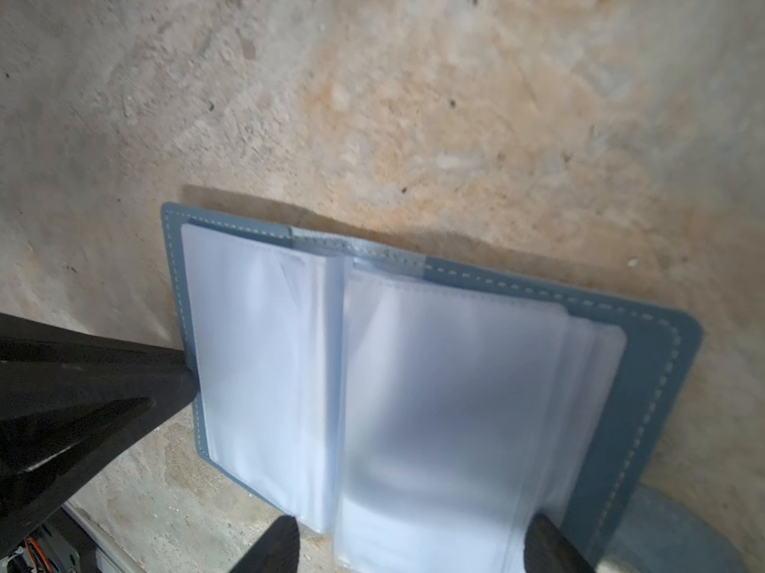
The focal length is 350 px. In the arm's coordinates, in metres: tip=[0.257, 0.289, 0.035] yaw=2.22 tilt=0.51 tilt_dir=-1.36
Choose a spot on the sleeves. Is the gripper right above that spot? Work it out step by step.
Sleeves: pixel (452, 405)
Where the gripper would land: (417, 509)
Error right in the image ≈ 0.009 m
Error up in the image ≈ 0.033 m
Image right, in the arm's axes = (cos(yaw), sin(yaw)) = (cos(2.22), sin(2.22)) = (-0.605, 0.797)
Image up, in the arm's axes = (-sin(yaw), cos(yaw)) = (-0.797, -0.605)
Move = error right × image right + error up × image up = 0.009 × (-0.605, 0.797) + 0.033 × (-0.797, -0.605) = (-0.032, -0.013) m
Target = tip + move = (0.257, 0.289) + (-0.032, -0.013) = (0.225, 0.276) m
Length of the move = √((-0.032)² + (-0.013)²) = 0.035 m
Lined up (within 0.02 m)? 0.035 ≥ 0.02, so no
